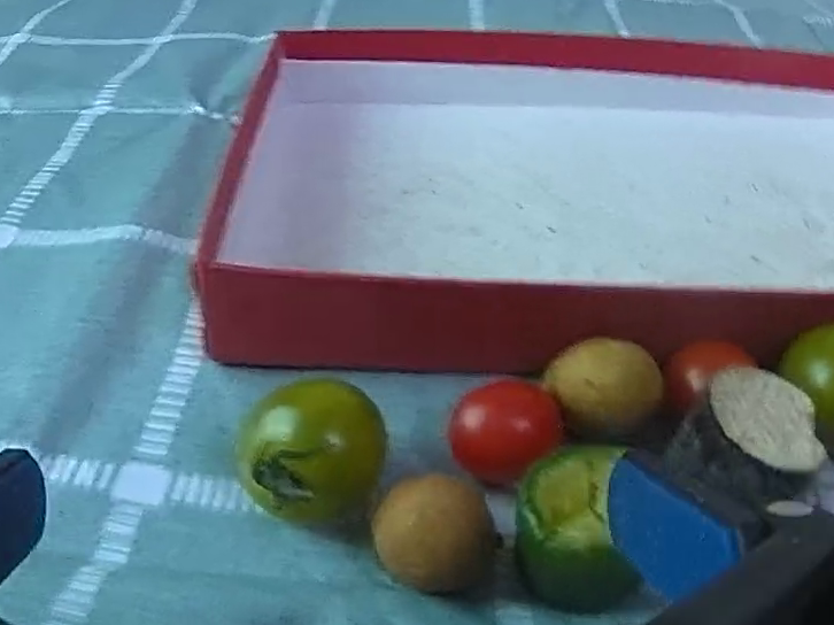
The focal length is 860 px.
Distance (the red tray at <424, 199>, the red tomato at <508, 422>): 13.3 cm
the brown round fruit at <431, 525> width (real): 2.6 cm
breadth of the green tomato at <309, 447>: 3.4 cm
